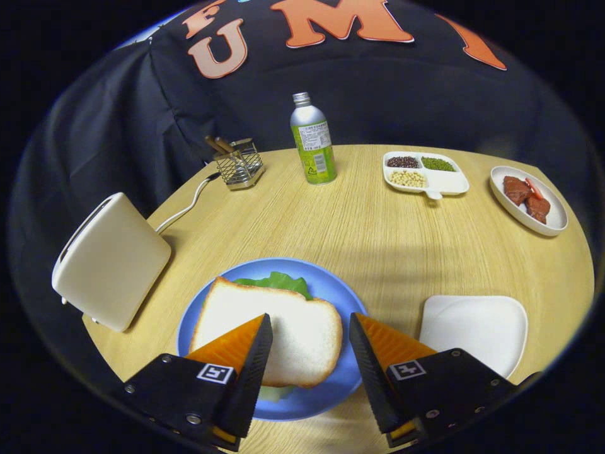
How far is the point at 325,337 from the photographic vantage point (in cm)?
14.1

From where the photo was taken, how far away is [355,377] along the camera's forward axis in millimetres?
119

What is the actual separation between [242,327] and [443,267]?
22.1 cm

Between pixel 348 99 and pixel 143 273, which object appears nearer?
pixel 143 273

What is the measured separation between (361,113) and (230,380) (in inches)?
25.89

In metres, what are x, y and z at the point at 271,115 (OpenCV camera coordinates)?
(-0.112, -0.457, 0.634)

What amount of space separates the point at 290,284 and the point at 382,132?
55.2 cm

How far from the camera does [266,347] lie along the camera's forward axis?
4.46 inches

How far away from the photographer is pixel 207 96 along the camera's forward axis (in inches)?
25.43

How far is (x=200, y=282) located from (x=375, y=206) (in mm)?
297

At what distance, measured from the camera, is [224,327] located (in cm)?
15.1

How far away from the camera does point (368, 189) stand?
342 millimetres

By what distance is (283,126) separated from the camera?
65.6cm

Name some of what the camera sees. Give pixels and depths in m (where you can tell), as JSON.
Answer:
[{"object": "white square tray", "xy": [476, 328]}, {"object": "blue plate", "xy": [341, 296], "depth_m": 0.186}, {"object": "green-labelled metal bottle", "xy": [312, 142], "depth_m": 0.322}, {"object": "leafy greens", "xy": [278, 282], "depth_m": 0.213}, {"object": "white toaster", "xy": [111, 261]}]

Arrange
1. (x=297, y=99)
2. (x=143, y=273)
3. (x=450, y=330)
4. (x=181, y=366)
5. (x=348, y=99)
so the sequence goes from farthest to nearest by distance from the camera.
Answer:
(x=348, y=99) → (x=297, y=99) → (x=143, y=273) → (x=450, y=330) → (x=181, y=366)

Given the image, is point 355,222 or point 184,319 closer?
point 184,319

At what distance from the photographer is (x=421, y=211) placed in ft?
0.889

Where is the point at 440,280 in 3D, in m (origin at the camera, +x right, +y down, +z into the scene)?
(0.153, 0.066, 0.186)
